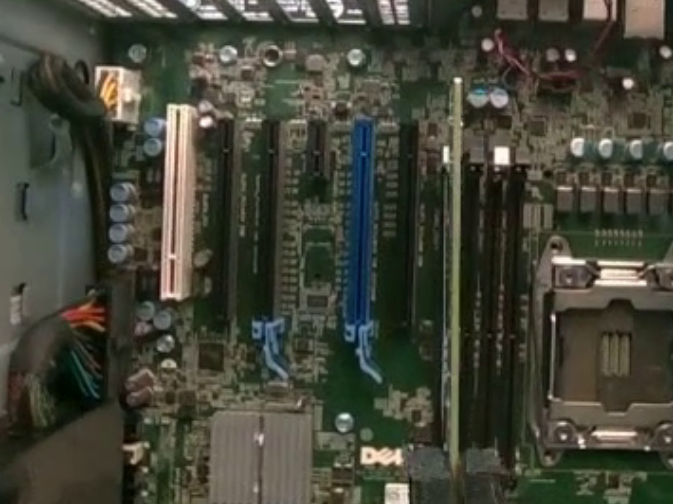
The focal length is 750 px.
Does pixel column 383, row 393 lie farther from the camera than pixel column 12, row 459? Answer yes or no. Yes.
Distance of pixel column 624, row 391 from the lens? 32.8 cm.
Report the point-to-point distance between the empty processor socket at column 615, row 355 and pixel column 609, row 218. 6.1 cm.
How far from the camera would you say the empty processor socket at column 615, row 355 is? 32.7 cm.
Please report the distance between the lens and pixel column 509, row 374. 33.4 cm.
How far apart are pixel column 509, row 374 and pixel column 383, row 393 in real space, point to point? 5.7 cm.
